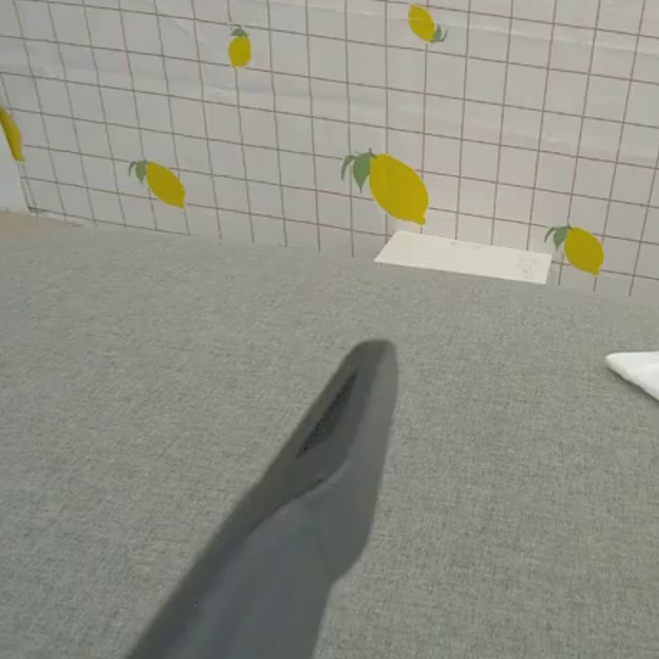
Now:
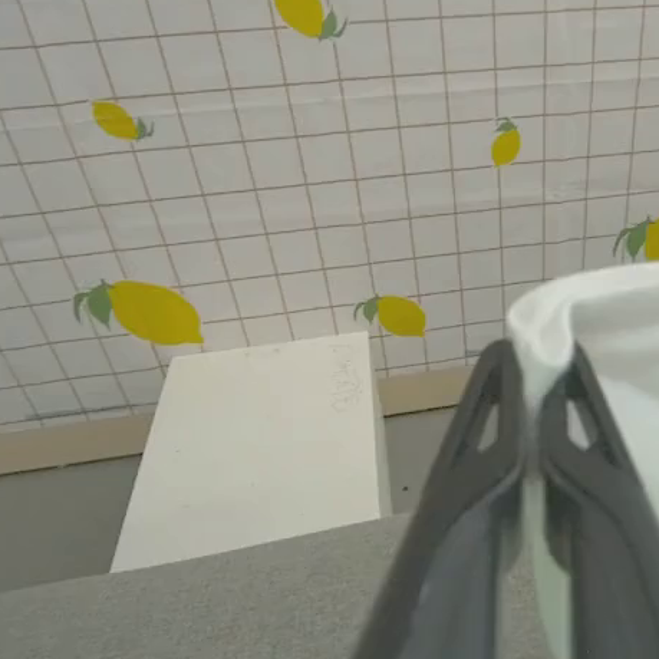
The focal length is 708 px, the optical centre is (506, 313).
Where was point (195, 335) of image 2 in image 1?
[420, 216]
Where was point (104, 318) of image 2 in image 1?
[360, 181]
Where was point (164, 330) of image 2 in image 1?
[399, 205]
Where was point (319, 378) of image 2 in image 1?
[503, 273]
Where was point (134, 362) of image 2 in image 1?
[369, 225]
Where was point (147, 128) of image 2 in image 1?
[441, 35]
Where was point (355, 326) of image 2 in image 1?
[543, 247]
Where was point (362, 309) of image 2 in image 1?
[553, 233]
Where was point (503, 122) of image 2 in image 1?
out of view
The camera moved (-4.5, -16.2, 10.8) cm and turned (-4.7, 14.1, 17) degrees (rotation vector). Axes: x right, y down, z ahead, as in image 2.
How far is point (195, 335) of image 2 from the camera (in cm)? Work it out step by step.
Same point in image 1: (420, 216)
Lens distortion: small
Without the rotation = (420, 216) rotated by (4.7, -14.1, -17) degrees = (197, 207)
Disparity in y = 207 − 335 = -128 px
Pixels from centre = 207 − 313 = -106 px
Depth = (focal length × move down − pixels from centre × move ahead) ÷ disparity = (708 × (-16.2) − (-106) × 10.8) ÷ (-128) = (-11469.6 − (-1144.8)) ÷ (-128) = -10324.8 ÷ (-128) = 80.7 cm
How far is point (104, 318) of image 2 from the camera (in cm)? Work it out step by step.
Same point in image 1: (360, 181)
Lens distortion: small
Without the rotation = (360, 181) rotated by (4.7, -14.1, -17) degrees = (116, 187)
Disparity in y = 187 − 318 = -131 px
Pixels from centre = 187 − 313 = -126 px
Depth = (focal length × move down − pixels from centre × move ahead) ÷ disparity = (708 × (-16.2) − (-126) × 10.8) ÷ (-131) = (-11469.6 − (-1360.8)) ÷ (-131) = -10108.8 ÷ (-131) = 77.2 cm
